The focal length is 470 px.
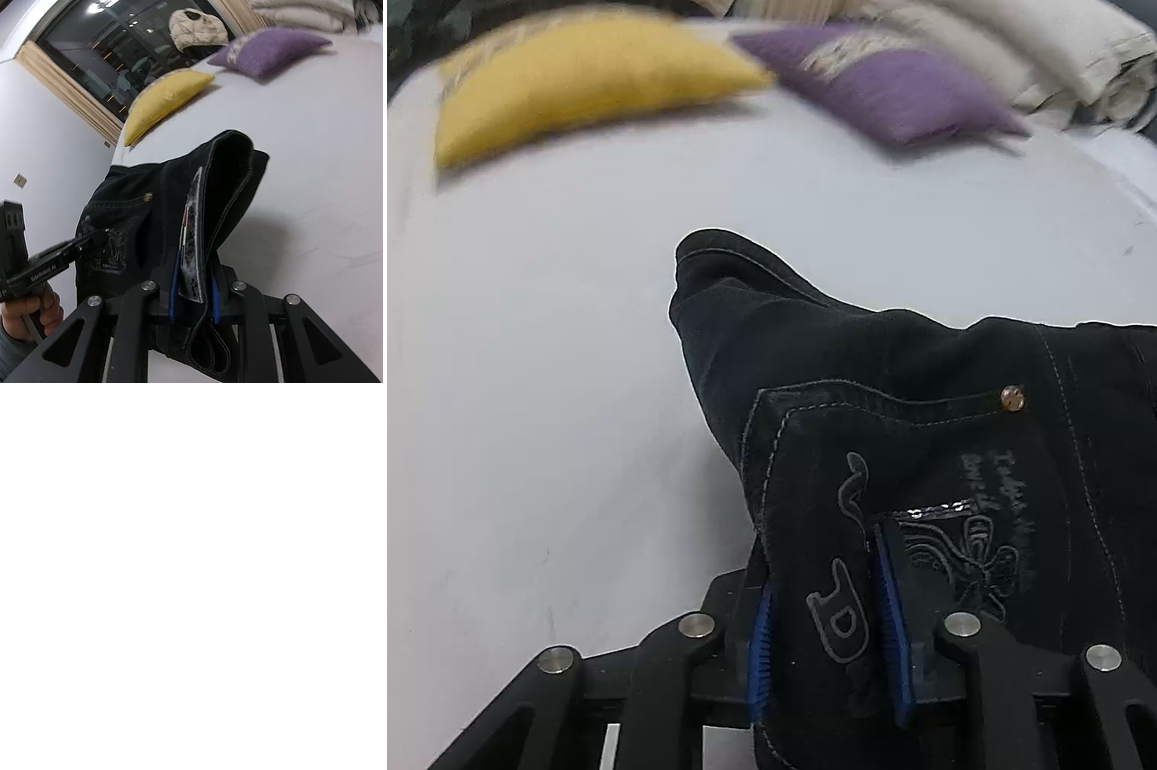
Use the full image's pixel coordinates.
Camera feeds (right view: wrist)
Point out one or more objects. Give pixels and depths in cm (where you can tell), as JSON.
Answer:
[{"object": "black pants", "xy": [917, 458]}, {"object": "white bed", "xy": [500, 381], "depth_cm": 26.8}, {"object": "yellow pillow", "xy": [582, 84], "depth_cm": 44.6}]

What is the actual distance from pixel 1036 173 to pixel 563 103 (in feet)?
2.547

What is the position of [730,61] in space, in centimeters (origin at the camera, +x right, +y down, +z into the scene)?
(-7.1, -44.4, 54.1)

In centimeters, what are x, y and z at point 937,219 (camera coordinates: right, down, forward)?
(17.8, -18.8, 48.4)

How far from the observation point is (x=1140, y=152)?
0.995 meters

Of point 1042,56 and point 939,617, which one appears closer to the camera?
point 939,617

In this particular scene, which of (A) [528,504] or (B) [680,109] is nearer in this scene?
(A) [528,504]

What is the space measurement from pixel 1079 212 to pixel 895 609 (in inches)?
32.70

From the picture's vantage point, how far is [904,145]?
0.626 m

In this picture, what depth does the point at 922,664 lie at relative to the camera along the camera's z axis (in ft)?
0.210

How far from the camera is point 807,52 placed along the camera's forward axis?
0.586 meters

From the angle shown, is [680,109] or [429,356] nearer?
[429,356]

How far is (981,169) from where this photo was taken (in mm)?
642

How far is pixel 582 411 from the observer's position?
264 millimetres

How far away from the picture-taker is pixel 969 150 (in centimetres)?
69.9

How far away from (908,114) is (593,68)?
0.424 m

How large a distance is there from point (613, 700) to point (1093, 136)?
1.501 metres

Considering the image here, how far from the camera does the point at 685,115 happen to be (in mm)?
575
